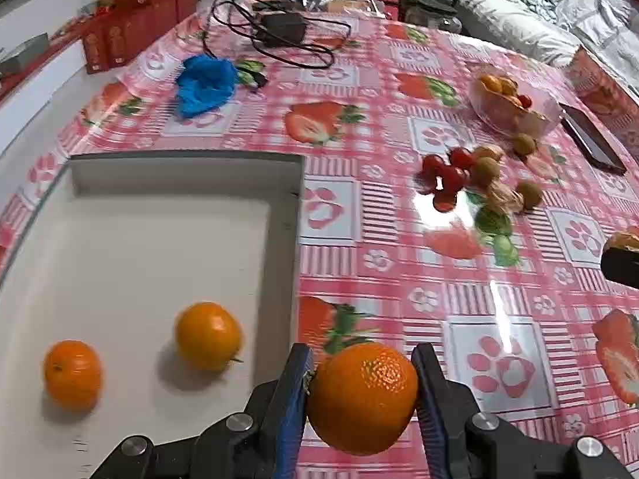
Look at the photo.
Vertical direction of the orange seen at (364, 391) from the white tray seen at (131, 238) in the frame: down
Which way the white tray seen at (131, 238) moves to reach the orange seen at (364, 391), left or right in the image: right.
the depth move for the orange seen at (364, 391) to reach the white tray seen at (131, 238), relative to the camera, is farther
